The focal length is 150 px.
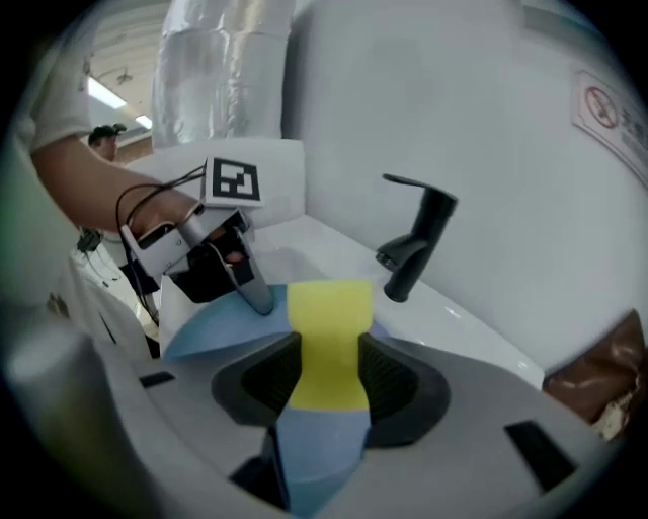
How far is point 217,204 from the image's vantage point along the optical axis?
120 mm

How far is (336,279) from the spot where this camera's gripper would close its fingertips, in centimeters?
17.8

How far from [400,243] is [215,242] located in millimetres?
191

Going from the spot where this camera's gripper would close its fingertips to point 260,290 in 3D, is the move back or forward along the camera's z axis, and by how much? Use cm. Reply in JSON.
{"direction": "forward", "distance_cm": 6.1}

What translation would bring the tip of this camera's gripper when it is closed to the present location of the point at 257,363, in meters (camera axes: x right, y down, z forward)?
(-0.022, -0.010, -0.054)

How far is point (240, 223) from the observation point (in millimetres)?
144

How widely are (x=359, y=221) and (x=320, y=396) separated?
0.35 meters

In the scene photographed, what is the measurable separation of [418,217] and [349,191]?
229mm

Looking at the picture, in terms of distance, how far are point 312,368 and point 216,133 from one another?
0.52 meters

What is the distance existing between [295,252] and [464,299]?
1.211 ft

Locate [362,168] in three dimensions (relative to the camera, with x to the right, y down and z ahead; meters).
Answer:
(0.078, -0.205, 0.313)

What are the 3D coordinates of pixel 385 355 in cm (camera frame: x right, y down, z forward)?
(2.7, 4.5, 6.2)

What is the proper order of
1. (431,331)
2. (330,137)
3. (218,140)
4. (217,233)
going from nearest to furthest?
(217,233) < (431,331) < (218,140) < (330,137)

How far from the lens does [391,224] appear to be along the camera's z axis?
1.025ft

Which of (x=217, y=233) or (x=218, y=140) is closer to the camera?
(x=217, y=233)

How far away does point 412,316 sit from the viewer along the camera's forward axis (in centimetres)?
21.8

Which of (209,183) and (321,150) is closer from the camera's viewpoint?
(209,183)

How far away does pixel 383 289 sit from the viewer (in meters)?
0.26

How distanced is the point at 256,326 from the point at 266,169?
37.8cm

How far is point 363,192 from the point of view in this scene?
0.33m

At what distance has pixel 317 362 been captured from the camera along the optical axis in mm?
95

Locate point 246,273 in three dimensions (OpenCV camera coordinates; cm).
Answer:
(-8.8, 1.5, 15.2)

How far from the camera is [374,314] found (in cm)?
22.9

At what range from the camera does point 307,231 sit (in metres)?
0.40

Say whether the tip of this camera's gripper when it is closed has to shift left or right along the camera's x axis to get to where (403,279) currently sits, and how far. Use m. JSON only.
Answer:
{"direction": "right", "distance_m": 0.121}

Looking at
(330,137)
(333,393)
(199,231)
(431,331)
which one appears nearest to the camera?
(333,393)

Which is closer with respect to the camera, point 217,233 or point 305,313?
point 305,313
